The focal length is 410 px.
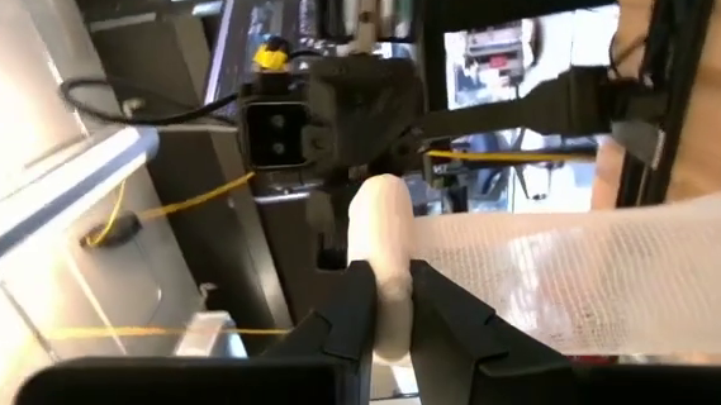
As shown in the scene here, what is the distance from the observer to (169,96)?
3257mm

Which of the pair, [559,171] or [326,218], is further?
[559,171]

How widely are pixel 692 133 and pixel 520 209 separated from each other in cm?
301.0

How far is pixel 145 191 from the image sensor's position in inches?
138.26

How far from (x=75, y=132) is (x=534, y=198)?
336.9cm

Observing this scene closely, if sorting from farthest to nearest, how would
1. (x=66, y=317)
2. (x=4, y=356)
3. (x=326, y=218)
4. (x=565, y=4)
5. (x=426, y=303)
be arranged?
1. (x=66, y=317)
2. (x=4, y=356)
3. (x=565, y=4)
4. (x=326, y=218)
5. (x=426, y=303)

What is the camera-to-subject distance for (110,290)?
2999 millimetres

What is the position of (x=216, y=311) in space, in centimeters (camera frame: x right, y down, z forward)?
(-141.7, 107.4, 394.5)

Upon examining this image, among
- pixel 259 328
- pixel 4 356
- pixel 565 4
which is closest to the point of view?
pixel 565 4

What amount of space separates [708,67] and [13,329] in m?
3.141

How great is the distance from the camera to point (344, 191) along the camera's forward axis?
25.3cm

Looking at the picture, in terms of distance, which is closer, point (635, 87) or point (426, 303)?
point (426, 303)

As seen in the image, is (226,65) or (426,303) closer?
(426,303)

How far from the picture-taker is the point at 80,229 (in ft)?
9.229

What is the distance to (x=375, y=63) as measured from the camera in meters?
0.222

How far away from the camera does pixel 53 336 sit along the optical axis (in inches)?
98.66

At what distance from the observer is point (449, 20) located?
0.834 m

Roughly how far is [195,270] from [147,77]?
5.902 feet

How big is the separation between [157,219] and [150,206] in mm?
144

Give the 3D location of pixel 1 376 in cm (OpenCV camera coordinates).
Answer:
(-200.2, 97.2, 219.4)

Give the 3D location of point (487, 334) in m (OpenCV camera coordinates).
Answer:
(0.020, 0.021, 0.065)

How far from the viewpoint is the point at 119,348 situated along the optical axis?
118.15 inches

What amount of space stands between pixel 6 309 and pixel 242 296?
6.505ft
